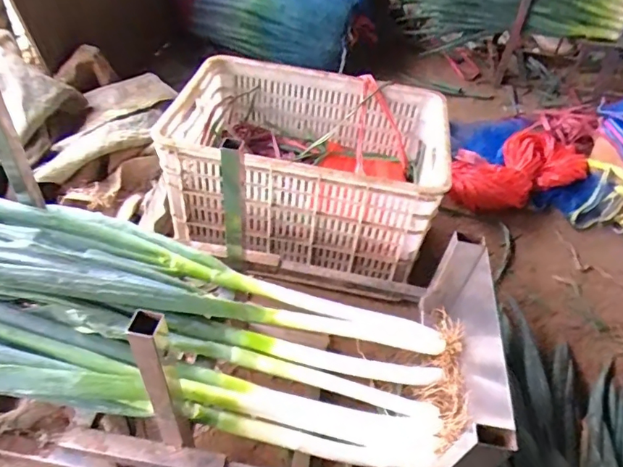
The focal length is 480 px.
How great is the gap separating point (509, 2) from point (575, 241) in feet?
2.75

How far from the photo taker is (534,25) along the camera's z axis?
1.51m

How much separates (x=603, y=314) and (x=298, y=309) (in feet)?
2.26

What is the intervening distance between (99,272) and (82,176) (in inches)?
19.77

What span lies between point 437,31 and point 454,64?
13.8cm

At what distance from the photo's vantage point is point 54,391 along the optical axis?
547mm

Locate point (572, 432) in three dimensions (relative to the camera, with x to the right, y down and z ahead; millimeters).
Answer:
(412, 314, 757)

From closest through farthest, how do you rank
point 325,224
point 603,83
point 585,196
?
point 325,224 < point 585,196 < point 603,83

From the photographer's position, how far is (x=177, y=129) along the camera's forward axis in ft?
2.88

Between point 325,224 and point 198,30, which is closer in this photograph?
point 325,224

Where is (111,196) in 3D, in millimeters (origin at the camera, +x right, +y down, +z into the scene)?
(-452, -83, 1085)

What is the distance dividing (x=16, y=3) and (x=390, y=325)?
127.9 cm

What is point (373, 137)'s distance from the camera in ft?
3.53

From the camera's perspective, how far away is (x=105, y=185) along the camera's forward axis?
3.602ft

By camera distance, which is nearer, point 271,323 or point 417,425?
point 417,425

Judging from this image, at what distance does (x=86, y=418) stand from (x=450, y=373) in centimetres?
47.0

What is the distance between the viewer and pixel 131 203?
109.1 cm

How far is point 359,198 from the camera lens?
2.687 ft

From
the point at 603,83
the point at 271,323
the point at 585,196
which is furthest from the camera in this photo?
the point at 603,83

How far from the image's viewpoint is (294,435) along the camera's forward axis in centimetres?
58.5

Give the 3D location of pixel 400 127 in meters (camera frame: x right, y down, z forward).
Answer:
(0.196, -0.232, 1.047)

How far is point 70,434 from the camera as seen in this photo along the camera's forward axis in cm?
57.0

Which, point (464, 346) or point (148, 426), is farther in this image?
point (148, 426)
